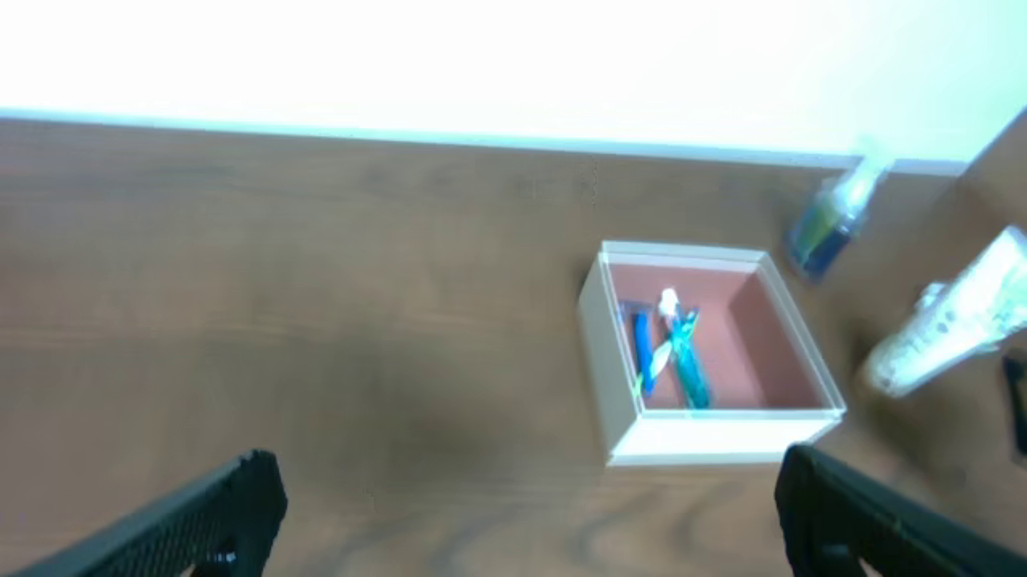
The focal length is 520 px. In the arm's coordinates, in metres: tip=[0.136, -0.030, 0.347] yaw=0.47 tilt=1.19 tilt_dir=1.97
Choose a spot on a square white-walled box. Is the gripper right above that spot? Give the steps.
Square white-walled box: at (661, 433)
Where the gripper would land: below the picture
Error right in the picture ≈ 0.179 m
Error up in the picture ≈ 0.162 m
Picture right, in the arm's axes = (cos(yaw), sin(yaw)) = (cos(0.47), sin(0.47)) = (0.892, 0.453)
Picture up, in the arm's axes = (-sin(yaw), cos(yaw)) = (-0.453, 0.892)
Move = error right * picture right + error up * picture up = 0.179 * (0.892, 0.453) + 0.162 * (-0.453, 0.892) = (0.086, 0.226) m
Target = tip + move = (0.136, -0.030) + (0.086, 0.226) = (0.222, 0.196) m
Length of the move = sqrt(0.086^2 + 0.226^2) = 0.242 m
Lined up (within 0.02 m)? 0.242 >= 0.02, so no
